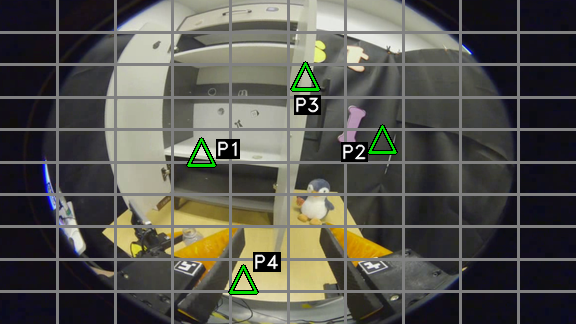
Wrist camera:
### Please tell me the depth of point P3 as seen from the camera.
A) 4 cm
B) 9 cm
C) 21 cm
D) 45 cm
C)

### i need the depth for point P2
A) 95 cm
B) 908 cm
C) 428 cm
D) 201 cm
A)

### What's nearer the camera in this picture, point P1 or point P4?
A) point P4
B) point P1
A)

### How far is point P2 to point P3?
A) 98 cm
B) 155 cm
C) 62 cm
A)

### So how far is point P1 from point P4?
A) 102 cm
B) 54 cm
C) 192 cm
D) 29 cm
B)

